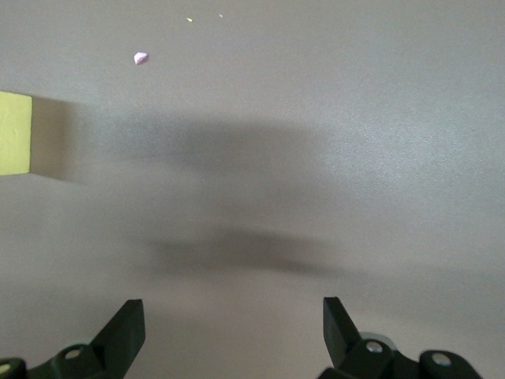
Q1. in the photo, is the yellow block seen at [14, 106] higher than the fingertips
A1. Yes.

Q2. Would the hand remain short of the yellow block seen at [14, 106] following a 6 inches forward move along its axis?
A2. No.

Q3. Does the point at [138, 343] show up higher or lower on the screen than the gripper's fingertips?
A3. Lower.

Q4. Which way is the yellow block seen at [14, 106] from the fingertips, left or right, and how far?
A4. Left: 6.8 inches.

